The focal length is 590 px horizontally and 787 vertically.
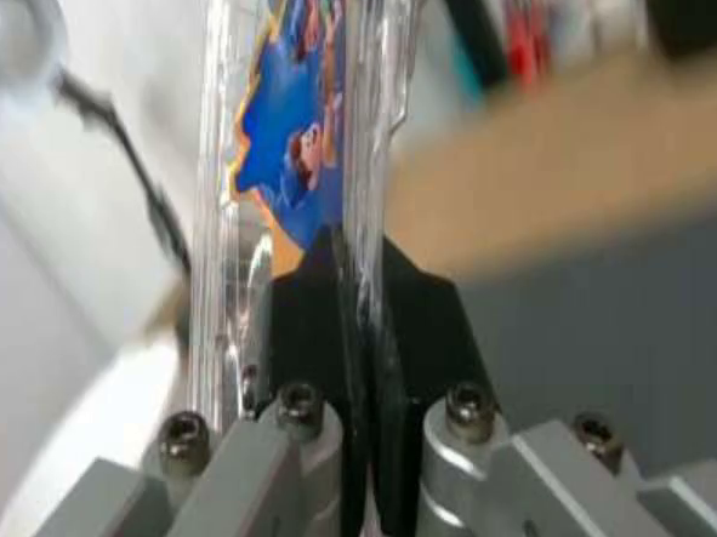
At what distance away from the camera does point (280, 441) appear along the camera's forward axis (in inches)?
3.14

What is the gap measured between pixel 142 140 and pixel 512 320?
2.479ft

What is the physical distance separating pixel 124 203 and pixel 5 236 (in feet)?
1.09

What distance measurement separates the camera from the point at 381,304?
0.372 ft

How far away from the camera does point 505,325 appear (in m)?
0.40

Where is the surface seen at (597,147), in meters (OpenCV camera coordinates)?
(0.174, -0.067, 0.451)

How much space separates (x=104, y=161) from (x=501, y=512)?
3.504 ft

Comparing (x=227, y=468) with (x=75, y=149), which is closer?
(x=227, y=468)

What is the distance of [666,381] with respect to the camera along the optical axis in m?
0.31

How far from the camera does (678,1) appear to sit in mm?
443

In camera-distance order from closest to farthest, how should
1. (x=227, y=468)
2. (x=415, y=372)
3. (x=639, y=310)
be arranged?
(x=227, y=468) → (x=415, y=372) → (x=639, y=310)

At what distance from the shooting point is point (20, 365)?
46.97 inches

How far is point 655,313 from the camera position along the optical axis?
13.18 inches

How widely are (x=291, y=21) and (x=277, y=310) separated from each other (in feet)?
0.23

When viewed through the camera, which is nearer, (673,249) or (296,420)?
(296,420)

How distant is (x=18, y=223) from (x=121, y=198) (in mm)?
318

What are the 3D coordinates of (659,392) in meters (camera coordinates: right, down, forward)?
(0.147, 0.046, 0.307)

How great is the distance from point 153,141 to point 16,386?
0.57 m

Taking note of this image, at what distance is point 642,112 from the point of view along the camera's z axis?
443 mm

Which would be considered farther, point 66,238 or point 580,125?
point 66,238

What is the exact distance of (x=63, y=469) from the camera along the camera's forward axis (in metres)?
0.59

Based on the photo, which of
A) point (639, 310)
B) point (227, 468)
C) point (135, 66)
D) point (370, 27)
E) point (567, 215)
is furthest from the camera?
point (135, 66)

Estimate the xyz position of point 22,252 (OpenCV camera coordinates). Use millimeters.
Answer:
(-724, -24, 1202)
